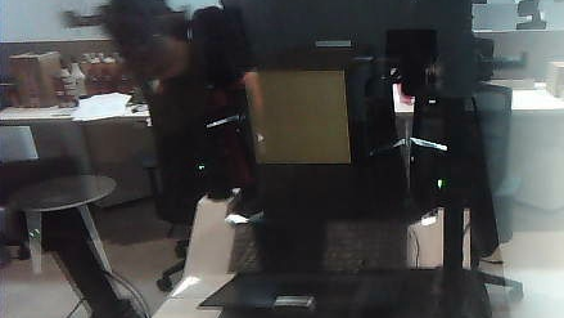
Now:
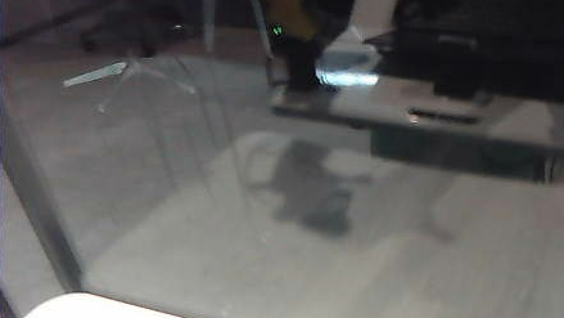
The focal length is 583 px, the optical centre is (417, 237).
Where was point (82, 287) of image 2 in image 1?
out of view
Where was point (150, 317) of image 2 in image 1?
out of view
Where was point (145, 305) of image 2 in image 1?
out of view
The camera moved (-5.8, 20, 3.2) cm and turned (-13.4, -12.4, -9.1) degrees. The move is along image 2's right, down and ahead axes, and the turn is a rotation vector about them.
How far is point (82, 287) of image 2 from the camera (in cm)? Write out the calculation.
Same point in image 1: out of view, so can't triangulate
Depth ≈ 76.7 cm
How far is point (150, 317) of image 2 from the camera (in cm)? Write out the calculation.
Same point in image 1: out of view, so can't triangulate
Depth ≈ 72.5 cm
